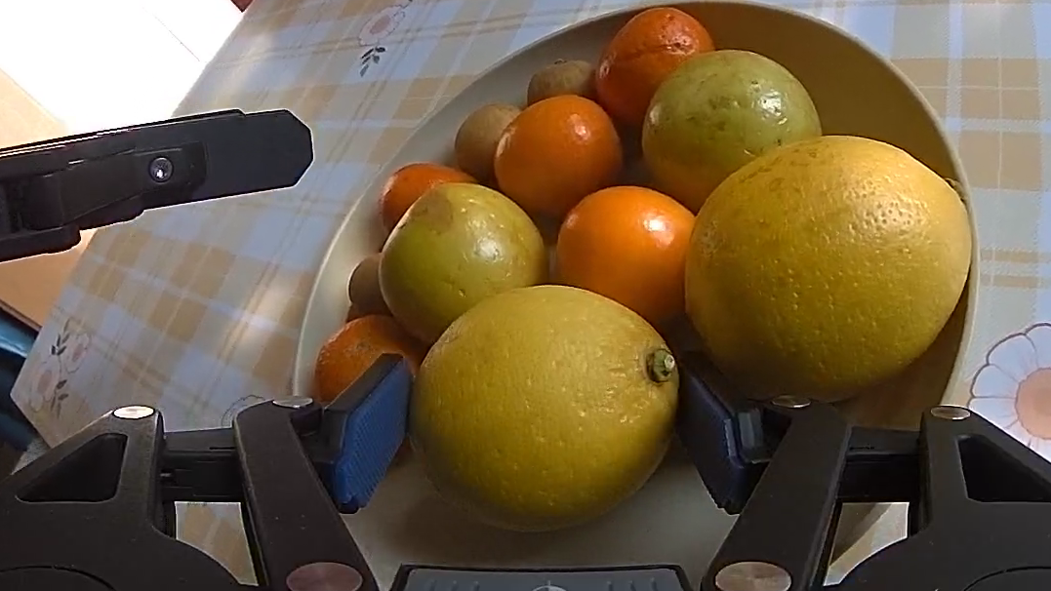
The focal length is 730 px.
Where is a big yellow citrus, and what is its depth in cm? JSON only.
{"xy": [827, 266], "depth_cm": 13.0}
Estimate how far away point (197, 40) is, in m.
1.212
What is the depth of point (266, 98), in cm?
40.6
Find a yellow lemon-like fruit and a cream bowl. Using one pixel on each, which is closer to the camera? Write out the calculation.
Yellow lemon-like fruit: at (545, 409), depth ≈ 11.7 cm
Cream bowl: at (907, 98), depth ≈ 17.0 cm
Compare the depths: 11.7 < 17.0
Closer: yellow lemon-like fruit
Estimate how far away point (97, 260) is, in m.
0.408
